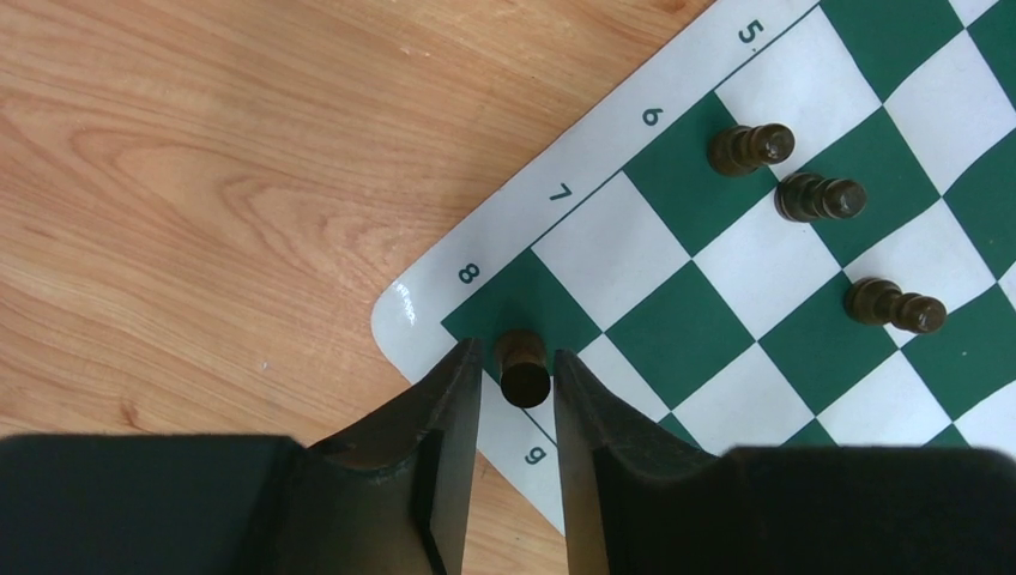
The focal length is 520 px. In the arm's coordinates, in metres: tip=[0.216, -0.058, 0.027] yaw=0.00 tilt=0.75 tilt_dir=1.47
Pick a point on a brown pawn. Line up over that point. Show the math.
Brown pawn: at (520, 350)
Spot straight below the gripper: (514, 356)
Error right in the image ≈ 0.002 m
Error up in the image ≈ 0.001 m
Image right, in the arm's axes = (cos(yaw), sin(yaw)) = (cos(0.00), sin(0.00)) = (1.000, 0.000)
Image up, in the arm's axes = (-sin(yaw), cos(yaw)) = (0.000, 1.000)
Move = error right * image right + error up * image up = 0.002 * (1.000, 0.000) + 0.001 * (0.000, 1.000) = (0.002, 0.001) m
Goal = tip + move = (0.216, -0.058) + (0.002, 0.001) = (0.218, -0.057) m
Length of the move = sqrt(0.002^2 + 0.001^2) = 0.002 m
Lined up before moving (within 0.02 m)? 0.002 < 0.02, so yes
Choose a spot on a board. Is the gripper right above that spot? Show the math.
Board: at (633, 254)
Spot straight below the gripper: (514, 356)
Error right in the image ≈ 0.039 m
Error up in the image ≈ 0.029 m
Image right, in the arm's axes = (cos(yaw), sin(yaw)) = (cos(0.00), sin(0.00)) = (1.000, 0.000)
Image up, in the arm's axes = (-sin(yaw), cos(yaw)) = (0.000, 1.000)
Move = error right * image right + error up * image up = 0.039 * (1.000, 0.000) + 0.029 * (0.000, 1.000) = (0.039, 0.029) m
Goal = tip + move = (0.216, -0.058) + (0.039, 0.029) = (0.255, -0.029) m
Length of the move = sqrt(0.039^2 + 0.029^2) = 0.049 m
Lined up (within 0.02 m)? 0.049 >= 0.02, so no
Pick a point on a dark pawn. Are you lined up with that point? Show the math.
Dark pawn: at (880, 306)
Spot straight below the gripper: (514, 356)
Error right in the image ≈ 0.115 m
Error up in the image ≈ 0.014 m
Image right, in the arm's axes = (cos(yaw), sin(yaw)) = (cos(0.00), sin(0.00)) = (1.000, 0.000)
Image up, in the arm's axes = (-sin(yaw), cos(yaw)) = (0.000, 1.000)
Move = error right * image right + error up * image up = 0.115 * (1.000, 0.000) + 0.014 * (0.000, 1.000) = (0.115, 0.014) m
Goal = tip + move = (0.216, -0.058) + (0.115, 0.014) = (0.331, -0.044) m
Length of the move = sqrt(0.115^2 + 0.014^2) = 0.116 m
Lined up (within 0.02 m)? 0.116 >= 0.02, so no
